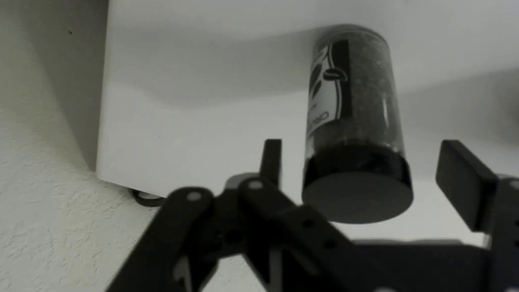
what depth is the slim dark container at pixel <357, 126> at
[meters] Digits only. 0.15
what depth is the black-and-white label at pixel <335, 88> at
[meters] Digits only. 0.16
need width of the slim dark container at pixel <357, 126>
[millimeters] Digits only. 41
